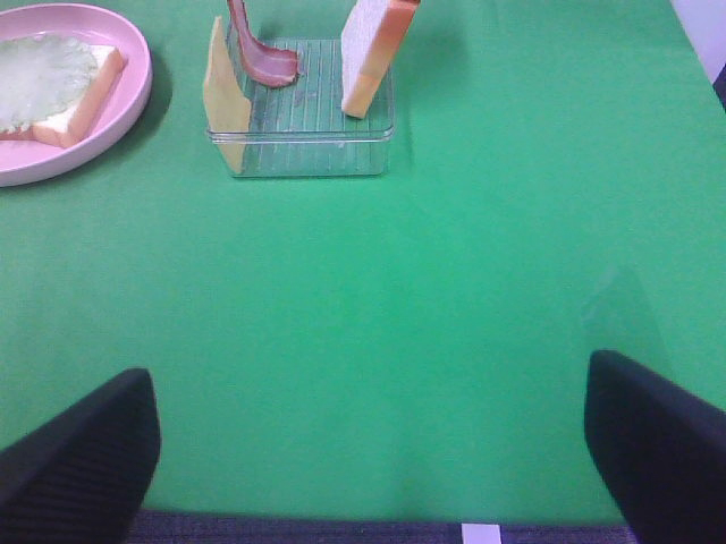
[request] Please say if the bacon strip seen at x=268, y=65 is on the left or right of the tool. Answer in a sentence.
[reply] The lateral correction needed for the bacon strip seen at x=268, y=65 is to the left.
[request] Vertical offset of the bacon strip seen at x=268, y=65 w.r.t. gripper axis, end-effector frame. Use millimetres. Answer in a sentence.
[reply] In the wrist camera image, the vertical offset of the bacon strip seen at x=268, y=65 from the gripper's pointing line is 46 mm up.
[request] Could you tell me how far to the left or right the pink plate seen at x=26, y=161 is from the fingers in millimetres? Answer in a sentence.
[reply] The lateral move that lines the hand up with the pink plate seen at x=26, y=161 is 251 mm left.
